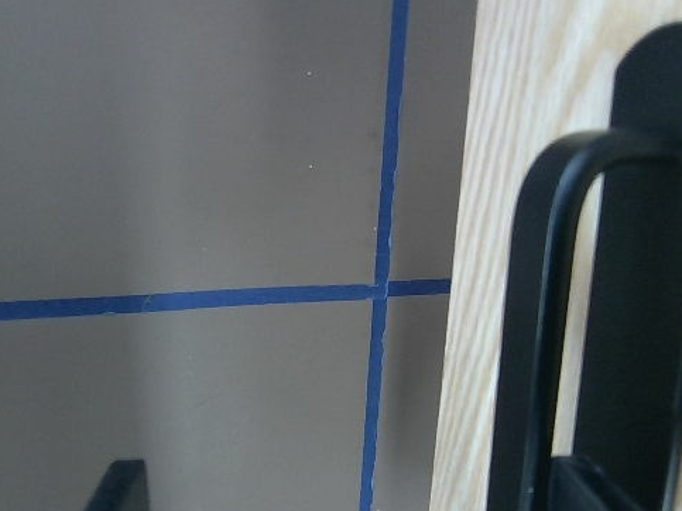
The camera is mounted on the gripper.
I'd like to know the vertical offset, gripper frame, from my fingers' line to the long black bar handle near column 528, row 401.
2.6 cm up.
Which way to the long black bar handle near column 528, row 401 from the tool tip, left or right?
Right.
